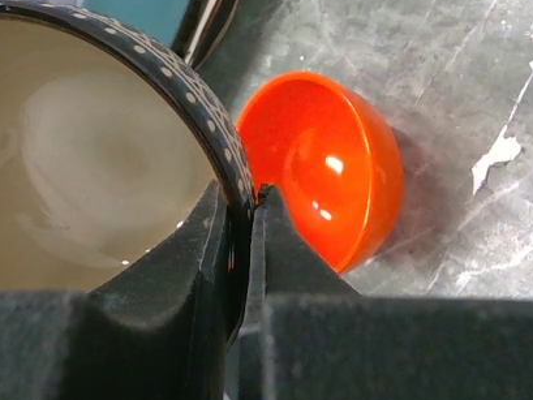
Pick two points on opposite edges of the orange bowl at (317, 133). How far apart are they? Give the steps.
Physical size ~ 10.4 cm
Edge pixels: (263, 87), (390, 231)
Size in the image = sqrt((390 - 263)**2 + (231 - 87)**2) = 192 px
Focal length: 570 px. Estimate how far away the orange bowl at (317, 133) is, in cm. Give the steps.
Depth = focal length * physical size / size in the image = 570 * 10.4 / 192 = 30.9 cm
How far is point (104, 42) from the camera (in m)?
0.12
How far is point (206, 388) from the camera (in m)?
0.07
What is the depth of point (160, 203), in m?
0.16
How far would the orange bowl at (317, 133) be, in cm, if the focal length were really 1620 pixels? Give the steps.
Depth = focal length * physical size / size in the image = 1620 * 10.4 / 192 = 87.8 cm
